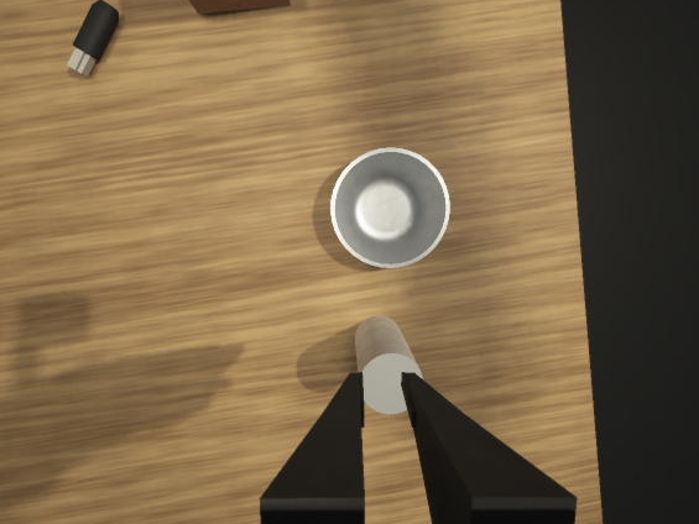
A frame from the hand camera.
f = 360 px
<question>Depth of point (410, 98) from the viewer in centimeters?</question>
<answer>28.2 cm</answer>
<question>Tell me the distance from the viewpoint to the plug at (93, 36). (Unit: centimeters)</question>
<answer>25.9 cm</answer>
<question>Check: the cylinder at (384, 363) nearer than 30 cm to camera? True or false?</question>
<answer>true</answer>
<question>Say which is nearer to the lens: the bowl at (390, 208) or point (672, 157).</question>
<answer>the bowl at (390, 208)</answer>
